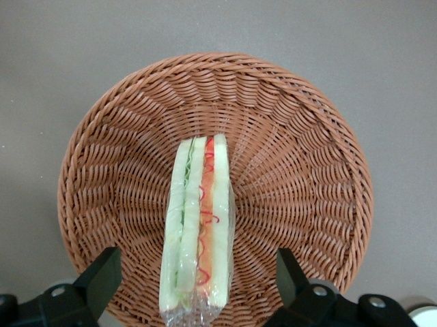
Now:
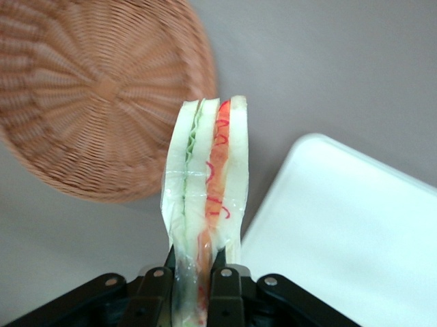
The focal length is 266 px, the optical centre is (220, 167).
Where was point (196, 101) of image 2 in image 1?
moved
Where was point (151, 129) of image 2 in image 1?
[250, 260]
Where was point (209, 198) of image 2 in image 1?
moved
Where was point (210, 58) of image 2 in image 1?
[370, 219]
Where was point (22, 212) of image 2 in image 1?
hidden
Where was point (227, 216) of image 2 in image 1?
moved
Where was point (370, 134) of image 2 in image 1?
out of view
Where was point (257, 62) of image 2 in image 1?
[393, 211]
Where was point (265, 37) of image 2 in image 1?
[409, 188]
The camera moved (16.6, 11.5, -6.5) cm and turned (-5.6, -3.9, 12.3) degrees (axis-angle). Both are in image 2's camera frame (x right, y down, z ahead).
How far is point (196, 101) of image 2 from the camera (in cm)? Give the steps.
In image 1: it moved, so can't triangulate
Depth ≈ 19.9 cm
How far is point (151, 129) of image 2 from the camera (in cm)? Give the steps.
In image 1: (250, 260)
Lens distortion: small
With the camera's turn undone = (250, 260) rotated by (5.6, 3.9, -12.3) degrees = (283, 223)
Parallax in x = 283 − 151 = 132 px
Pixels from centre = 283 − 220 = 63 px
Depth = (focal length × move right − pixels from centre × move ahead) ÷ parallax = (266 × 16.6 − 63 × (-6.5)) ÷ 132 = (4415.6 − (-409.5)) ÷ 132 = 4825.1 ÷ 132 = 36.6 cm
